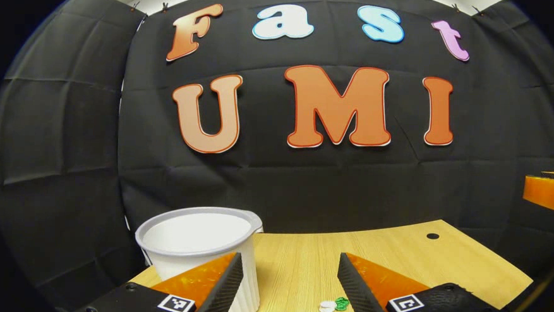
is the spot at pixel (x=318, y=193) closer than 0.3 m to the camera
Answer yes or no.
no

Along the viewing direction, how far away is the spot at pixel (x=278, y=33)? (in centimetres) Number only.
60.1

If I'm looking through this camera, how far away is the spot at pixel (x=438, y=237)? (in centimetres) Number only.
50.4

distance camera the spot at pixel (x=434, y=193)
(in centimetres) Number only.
59.0

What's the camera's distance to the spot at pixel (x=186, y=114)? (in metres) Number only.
0.668

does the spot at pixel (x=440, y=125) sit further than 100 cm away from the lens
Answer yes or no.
no

